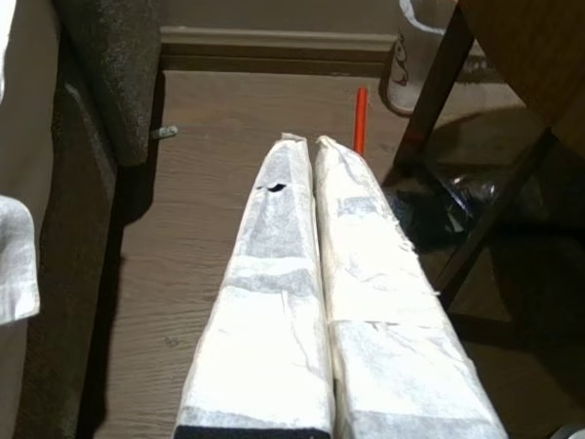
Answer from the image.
camera-to-spot at <105, 92> distance: 58 cm
camera-to-spot at <2, 130> distance: 38 cm
camera-to-spot at <521, 291> distance: 86 cm
camera-to-spot at <513, 250> distance: 89 cm
camera-to-spot at <145, 251> distance: 82 cm
camera-to-spot at <470, 290> distance: 85 cm
